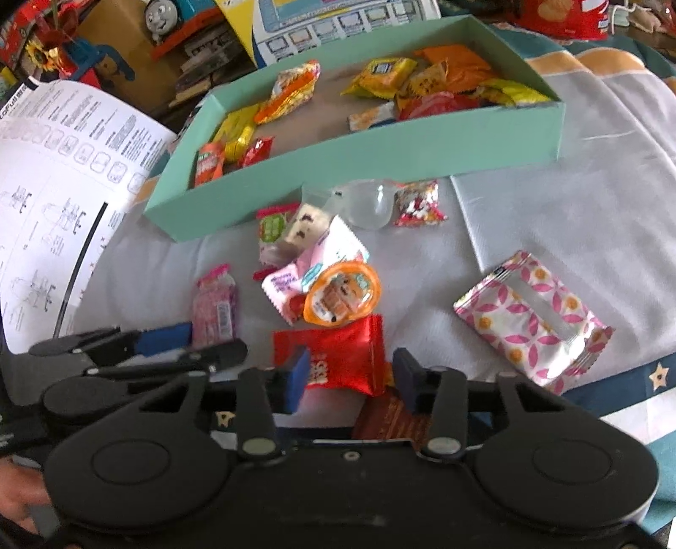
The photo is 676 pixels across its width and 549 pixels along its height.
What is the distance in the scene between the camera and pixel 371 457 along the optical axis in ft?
0.175

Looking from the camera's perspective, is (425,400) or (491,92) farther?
(491,92)

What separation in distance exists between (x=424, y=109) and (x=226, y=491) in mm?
267

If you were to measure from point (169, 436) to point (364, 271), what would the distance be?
0.505 feet

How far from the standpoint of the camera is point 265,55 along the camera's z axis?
40.9 cm

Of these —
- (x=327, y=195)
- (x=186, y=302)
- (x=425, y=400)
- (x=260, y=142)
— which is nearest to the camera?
(x=425, y=400)

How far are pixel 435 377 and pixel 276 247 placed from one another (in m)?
0.157

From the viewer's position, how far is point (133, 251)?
1.108 ft

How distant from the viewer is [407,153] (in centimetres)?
21.0

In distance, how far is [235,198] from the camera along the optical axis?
0.823ft

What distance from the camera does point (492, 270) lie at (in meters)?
0.182

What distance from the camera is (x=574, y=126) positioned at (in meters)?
0.209

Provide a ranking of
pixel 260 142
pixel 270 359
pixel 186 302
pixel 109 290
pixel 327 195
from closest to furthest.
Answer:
pixel 270 359 → pixel 327 195 → pixel 186 302 → pixel 260 142 → pixel 109 290

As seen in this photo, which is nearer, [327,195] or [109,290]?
[327,195]

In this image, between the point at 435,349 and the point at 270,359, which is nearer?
the point at 435,349

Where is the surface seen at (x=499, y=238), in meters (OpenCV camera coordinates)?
(0.098, -0.026, 0.190)

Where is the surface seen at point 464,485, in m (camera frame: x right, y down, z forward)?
(0.020, 0.037, 0.044)

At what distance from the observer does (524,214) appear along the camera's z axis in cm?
19.1

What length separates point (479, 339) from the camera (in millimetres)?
165

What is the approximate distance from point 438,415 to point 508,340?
0.106 metres

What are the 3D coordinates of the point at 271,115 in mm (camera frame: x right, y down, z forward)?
(-94, -190, 323)

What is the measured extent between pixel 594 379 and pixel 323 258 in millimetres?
178

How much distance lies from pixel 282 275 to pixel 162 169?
413 millimetres
